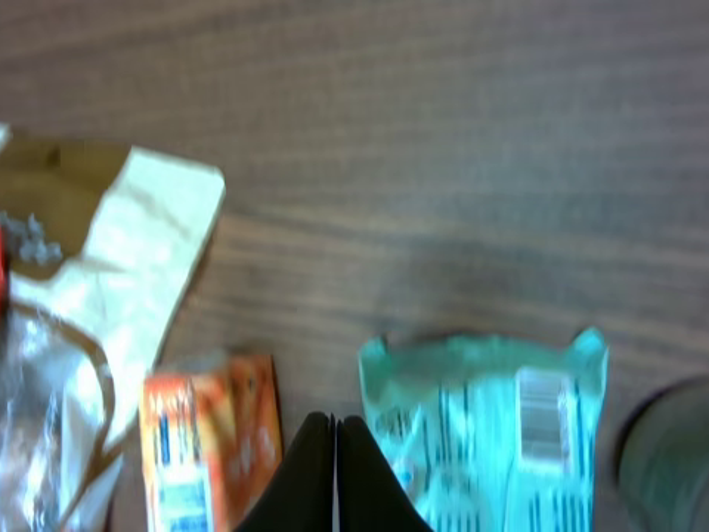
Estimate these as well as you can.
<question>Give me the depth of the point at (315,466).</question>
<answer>70 mm</answer>
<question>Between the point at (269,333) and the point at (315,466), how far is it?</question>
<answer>118 mm</answer>
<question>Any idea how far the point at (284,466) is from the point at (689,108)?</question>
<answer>170 mm</answer>
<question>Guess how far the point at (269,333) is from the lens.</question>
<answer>185 mm</answer>
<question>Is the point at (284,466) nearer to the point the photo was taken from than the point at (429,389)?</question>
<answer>yes</answer>
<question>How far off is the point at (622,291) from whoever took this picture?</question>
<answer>161 mm</answer>
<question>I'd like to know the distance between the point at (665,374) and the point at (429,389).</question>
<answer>77 mm</answer>
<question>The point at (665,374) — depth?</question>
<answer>157 mm</answer>
